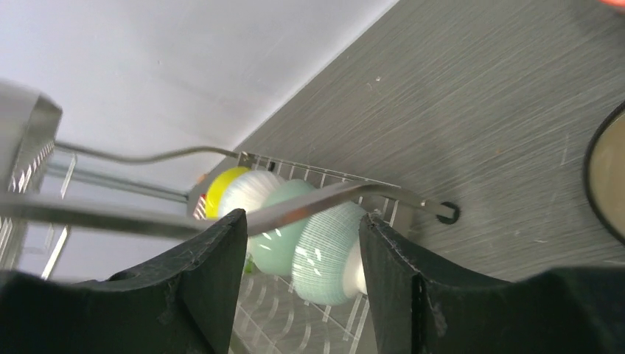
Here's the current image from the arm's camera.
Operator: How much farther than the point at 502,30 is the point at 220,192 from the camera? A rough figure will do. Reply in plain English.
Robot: Around 103mm deeper.
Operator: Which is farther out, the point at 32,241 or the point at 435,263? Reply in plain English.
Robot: It's the point at 32,241.
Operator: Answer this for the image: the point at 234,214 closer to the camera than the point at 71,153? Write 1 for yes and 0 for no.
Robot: 1
